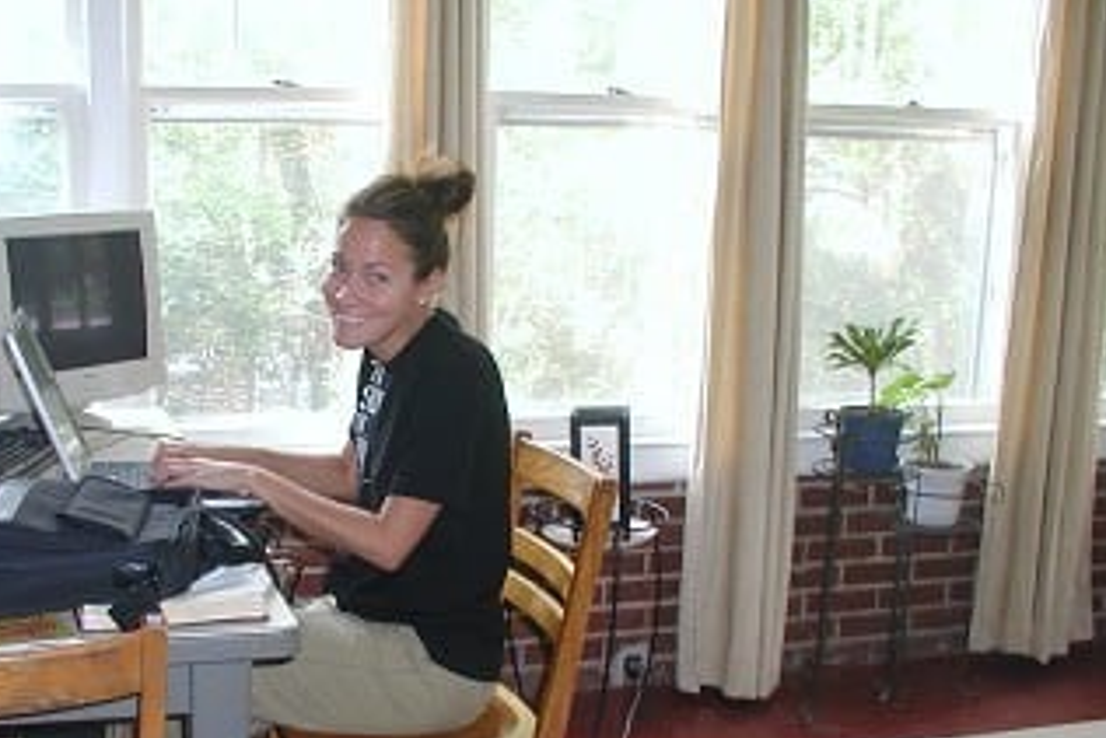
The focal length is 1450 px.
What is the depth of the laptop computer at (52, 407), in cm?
221.1
